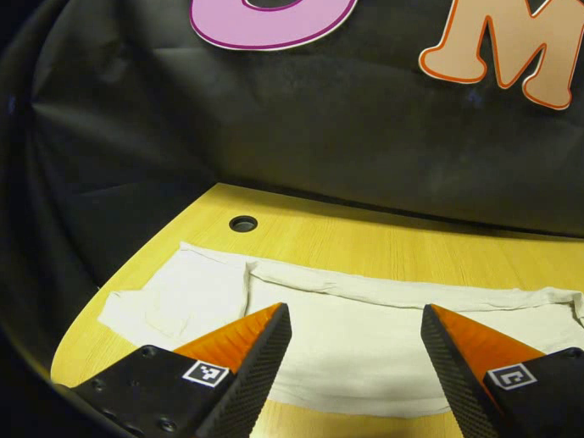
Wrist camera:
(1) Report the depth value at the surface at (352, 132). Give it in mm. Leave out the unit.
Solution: 384
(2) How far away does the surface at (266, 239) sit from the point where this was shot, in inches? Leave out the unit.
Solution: 18.8
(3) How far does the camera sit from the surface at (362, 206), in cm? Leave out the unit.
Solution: 53.6
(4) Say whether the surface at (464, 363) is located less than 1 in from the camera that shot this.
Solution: no
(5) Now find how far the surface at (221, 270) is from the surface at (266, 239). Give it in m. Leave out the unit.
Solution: 0.113
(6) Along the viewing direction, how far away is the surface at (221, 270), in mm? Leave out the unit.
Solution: 397
